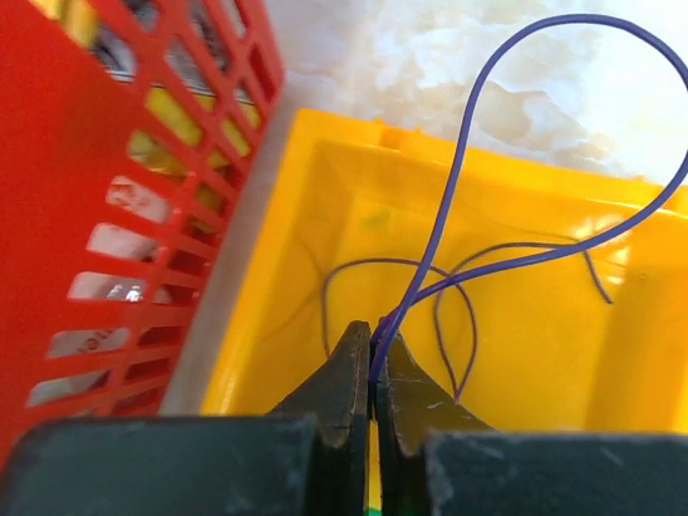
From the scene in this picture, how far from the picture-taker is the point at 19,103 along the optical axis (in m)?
0.10

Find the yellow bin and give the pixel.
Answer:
(339, 207)

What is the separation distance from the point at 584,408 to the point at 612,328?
0.04m

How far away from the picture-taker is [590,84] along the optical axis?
0.752 ft

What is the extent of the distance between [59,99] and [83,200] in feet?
0.09

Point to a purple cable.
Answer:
(591, 19)

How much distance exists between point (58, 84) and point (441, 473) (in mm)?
117

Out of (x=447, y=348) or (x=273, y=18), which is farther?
(x=273, y=18)

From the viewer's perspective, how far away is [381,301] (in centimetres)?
23.2

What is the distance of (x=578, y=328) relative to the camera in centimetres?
21.4

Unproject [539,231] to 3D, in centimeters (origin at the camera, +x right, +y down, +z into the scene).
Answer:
(8.0, -1.1, 19.8)

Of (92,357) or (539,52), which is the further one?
(539,52)

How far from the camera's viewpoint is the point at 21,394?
13.5cm

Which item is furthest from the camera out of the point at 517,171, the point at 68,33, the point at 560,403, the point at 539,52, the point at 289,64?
the point at 289,64

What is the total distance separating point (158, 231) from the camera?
17.5 centimetres

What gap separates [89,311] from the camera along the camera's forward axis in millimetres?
152

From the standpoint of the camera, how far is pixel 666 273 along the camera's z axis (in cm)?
18.7

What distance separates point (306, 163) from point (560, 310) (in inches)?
5.24

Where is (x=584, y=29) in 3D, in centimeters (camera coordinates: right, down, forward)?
(11.7, -11.1, 23.3)
